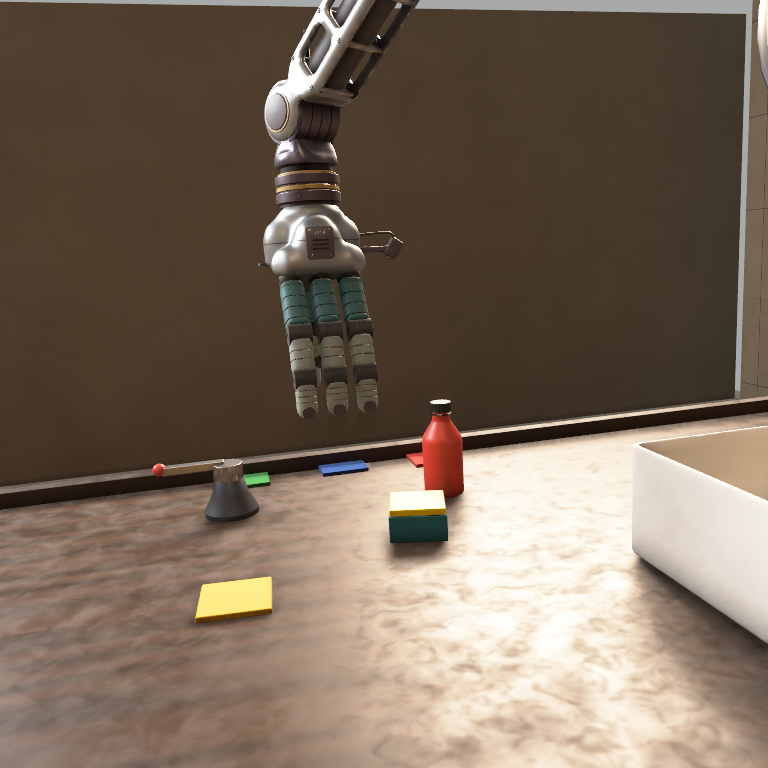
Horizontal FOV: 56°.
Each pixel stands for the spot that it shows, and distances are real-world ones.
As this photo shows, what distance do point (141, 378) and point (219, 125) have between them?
1587 mm

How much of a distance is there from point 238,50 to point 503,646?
4264 mm

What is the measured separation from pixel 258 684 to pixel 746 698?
18.16 inches

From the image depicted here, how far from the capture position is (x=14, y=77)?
13.187 ft

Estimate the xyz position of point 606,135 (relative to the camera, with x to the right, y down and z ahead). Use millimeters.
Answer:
(1499, -1674, 4902)

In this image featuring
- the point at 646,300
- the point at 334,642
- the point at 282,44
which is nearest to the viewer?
the point at 334,642

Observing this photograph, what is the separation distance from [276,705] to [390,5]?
747mm

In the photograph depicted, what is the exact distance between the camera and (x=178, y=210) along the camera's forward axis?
14.224 feet

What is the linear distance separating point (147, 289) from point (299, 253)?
147.26 inches

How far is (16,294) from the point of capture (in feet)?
13.784

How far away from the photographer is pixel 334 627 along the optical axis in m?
0.832

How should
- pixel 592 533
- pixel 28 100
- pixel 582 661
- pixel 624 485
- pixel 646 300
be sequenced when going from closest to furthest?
pixel 582 661 → pixel 592 533 → pixel 624 485 → pixel 28 100 → pixel 646 300

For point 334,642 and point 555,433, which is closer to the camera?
point 334,642

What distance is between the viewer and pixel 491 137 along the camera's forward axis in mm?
4716

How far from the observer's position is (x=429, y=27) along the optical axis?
4508 mm

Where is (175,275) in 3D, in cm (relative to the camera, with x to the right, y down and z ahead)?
(-125.8, -65.5, 439.2)

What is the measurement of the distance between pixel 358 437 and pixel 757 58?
3.070m

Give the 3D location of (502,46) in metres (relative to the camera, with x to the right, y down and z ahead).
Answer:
(0.755, -2.150, 4.635)

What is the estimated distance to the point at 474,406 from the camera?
499.8 centimetres

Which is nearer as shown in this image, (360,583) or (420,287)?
(360,583)

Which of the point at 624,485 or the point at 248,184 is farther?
the point at 248,184

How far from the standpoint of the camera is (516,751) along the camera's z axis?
61.2 centimetres

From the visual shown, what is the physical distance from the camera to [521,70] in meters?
4.690
